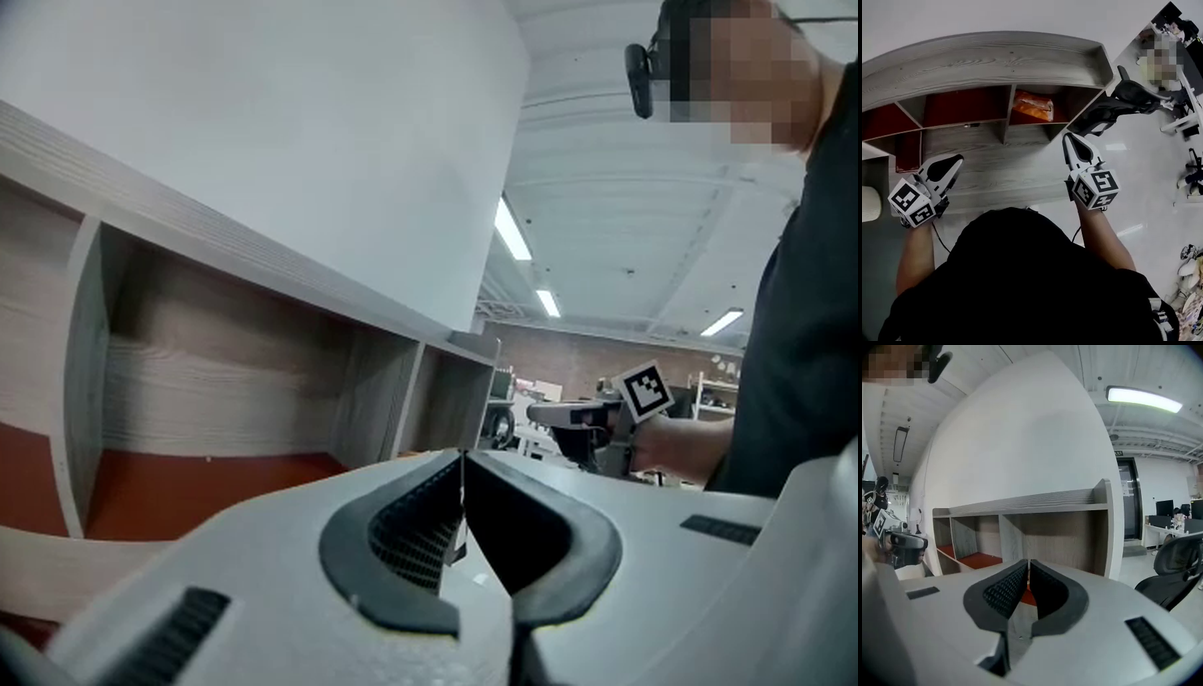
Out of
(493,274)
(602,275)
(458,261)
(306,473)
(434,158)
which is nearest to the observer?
(306,473)

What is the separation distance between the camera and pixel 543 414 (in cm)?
31.6

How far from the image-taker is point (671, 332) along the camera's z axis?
134.09 inches

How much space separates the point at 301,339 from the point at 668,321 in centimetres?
514.6

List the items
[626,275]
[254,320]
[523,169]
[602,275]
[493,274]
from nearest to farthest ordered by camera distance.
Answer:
[254,320], [523,169], [626,275], [602,275], [493,274]

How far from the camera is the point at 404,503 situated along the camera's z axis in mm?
76

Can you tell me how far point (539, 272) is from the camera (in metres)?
3.368

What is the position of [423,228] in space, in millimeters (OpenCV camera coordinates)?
(-13, -226, 457)

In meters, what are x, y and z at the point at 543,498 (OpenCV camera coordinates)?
(0.034, 0.049, 0.065)

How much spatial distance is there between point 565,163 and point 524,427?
8.196 ft

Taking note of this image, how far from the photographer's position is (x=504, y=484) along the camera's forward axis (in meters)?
0.080

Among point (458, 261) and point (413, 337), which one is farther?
point (458, 261)

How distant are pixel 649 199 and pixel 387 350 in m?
2.497

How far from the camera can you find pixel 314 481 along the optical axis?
0.282 m

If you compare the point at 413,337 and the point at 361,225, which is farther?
the point at 361,225

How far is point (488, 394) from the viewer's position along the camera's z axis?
19.84 inches

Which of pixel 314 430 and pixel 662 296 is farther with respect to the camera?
pixel 662 296

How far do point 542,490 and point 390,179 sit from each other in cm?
45.3

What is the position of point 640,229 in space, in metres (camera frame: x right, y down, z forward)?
(2.053, -1.114, 1.771)

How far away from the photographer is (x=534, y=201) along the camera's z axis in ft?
6.704

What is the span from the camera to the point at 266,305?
0.277m

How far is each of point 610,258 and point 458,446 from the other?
310.9 centimetres

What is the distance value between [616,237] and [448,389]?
270.5cm
